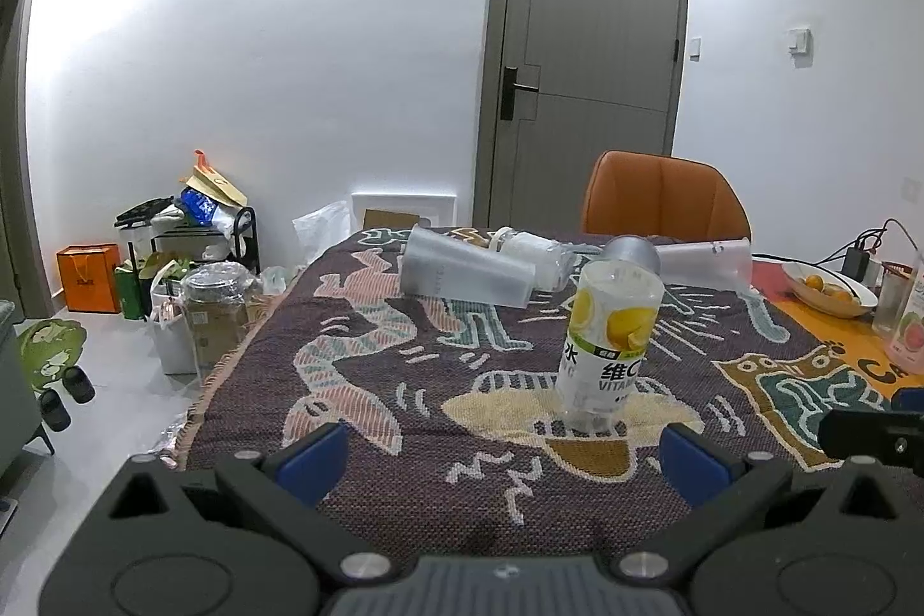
- Which vertical edge of the picture, right or left, is furthest from the lemon-label cup? Format: JSON
- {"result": "left"}
- To fix the centring error on the lemon-label cup, should the camera be rotated left or right? Format: JSON
- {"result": "right"}
- Drag the fruit bowl at x=845, y=309 horizontally toward the nearest side edge of the frame. Which of its sides is at the front, right or left? Format: JSON
- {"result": "right"}
